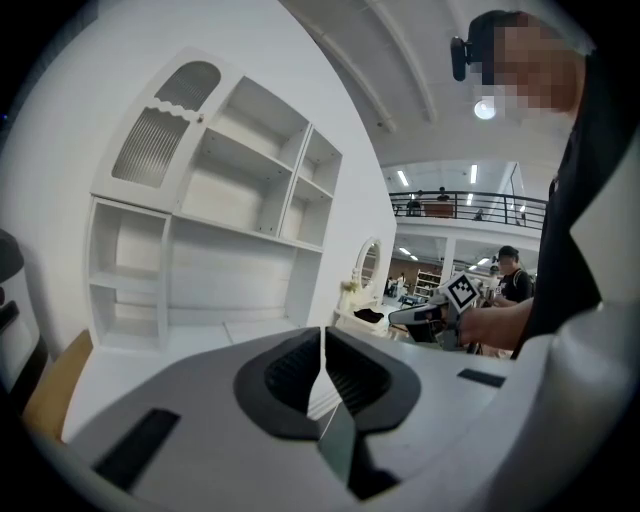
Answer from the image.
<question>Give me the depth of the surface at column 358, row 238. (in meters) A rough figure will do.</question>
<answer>1.52 m</answer>
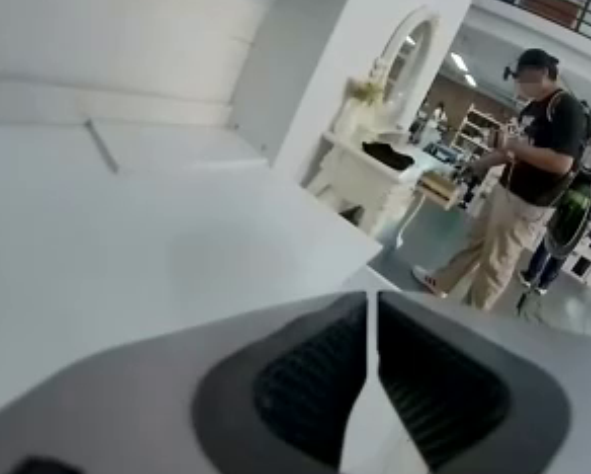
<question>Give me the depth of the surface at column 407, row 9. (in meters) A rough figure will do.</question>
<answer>1.16 m</answer>
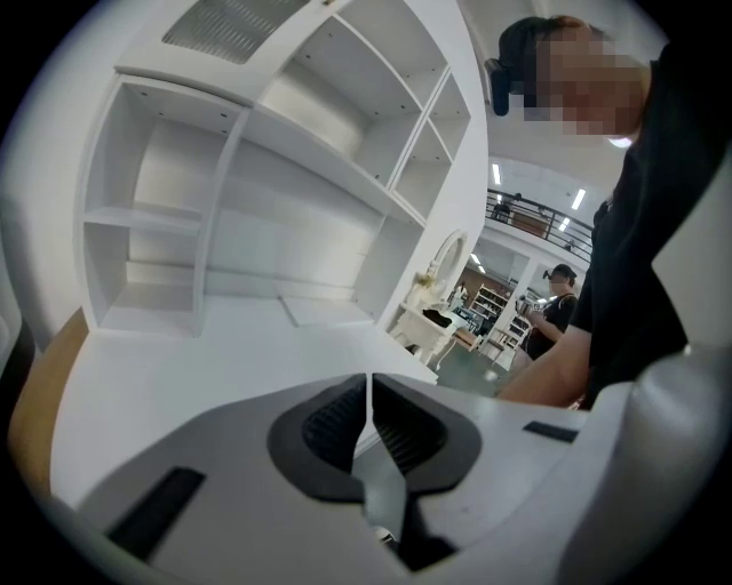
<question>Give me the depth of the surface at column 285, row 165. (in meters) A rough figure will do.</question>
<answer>0.45 m</answer>
